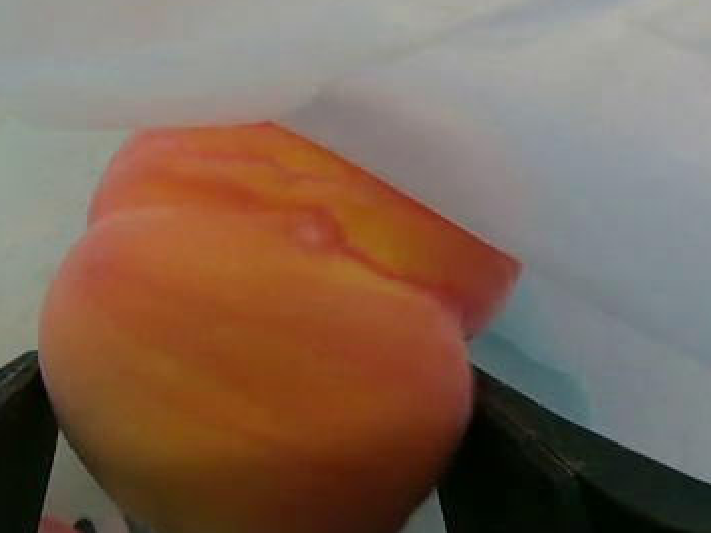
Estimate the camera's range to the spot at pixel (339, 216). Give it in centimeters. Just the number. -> 12.1
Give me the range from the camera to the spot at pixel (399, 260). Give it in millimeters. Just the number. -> 122
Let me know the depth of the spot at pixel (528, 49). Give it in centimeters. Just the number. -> 18.5
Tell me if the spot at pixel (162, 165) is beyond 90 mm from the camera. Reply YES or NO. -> YES.
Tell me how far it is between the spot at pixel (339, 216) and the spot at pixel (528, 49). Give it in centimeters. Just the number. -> 8.7
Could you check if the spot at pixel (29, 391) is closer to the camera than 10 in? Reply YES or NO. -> YES.
